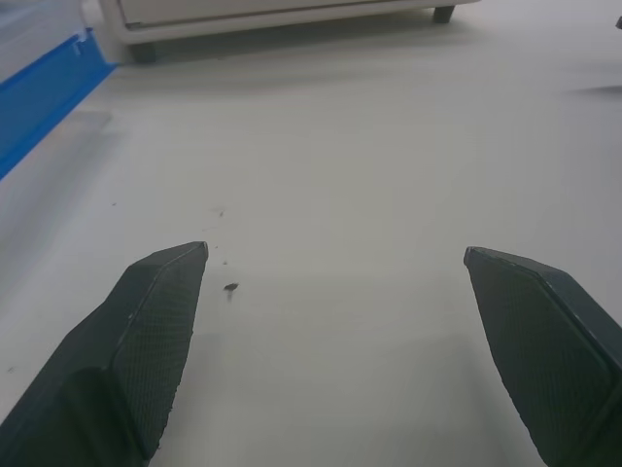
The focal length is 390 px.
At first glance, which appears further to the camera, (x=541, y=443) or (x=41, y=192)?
(x=41, y=192)

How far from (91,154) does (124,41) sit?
0.103 metres

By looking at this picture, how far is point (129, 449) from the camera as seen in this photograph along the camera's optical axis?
6.4cm

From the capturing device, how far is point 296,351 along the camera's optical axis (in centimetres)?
10.5

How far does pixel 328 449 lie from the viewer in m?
0.088

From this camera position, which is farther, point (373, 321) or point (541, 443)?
point (373, 321)

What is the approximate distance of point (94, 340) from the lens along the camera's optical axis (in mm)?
59

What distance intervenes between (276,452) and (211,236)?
79 millimetres

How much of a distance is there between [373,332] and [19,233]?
13.9cm

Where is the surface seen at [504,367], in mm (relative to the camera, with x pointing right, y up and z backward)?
(40, -27, -79)

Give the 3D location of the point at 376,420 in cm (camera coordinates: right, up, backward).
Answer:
(1.6, -4.4, -9.1)

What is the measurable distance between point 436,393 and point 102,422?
0.072 metres

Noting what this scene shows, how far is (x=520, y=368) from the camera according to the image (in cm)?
7.4

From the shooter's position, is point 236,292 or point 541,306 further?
point 236,292

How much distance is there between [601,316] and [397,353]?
50 mm

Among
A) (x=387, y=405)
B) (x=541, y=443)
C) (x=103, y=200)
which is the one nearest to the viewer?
(x=541, y=443)

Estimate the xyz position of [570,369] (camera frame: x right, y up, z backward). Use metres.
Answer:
(0.043, -0.022, -0.062)

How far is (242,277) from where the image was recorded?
4.96 inches

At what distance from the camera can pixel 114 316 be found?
2.47 inches

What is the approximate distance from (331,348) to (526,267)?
54 mm

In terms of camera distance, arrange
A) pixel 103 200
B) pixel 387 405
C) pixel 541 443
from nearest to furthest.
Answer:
pixel 541 443 < pixel 387 405 < pixel 103 200

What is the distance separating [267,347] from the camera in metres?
0.106

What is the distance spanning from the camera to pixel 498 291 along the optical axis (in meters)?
0.084
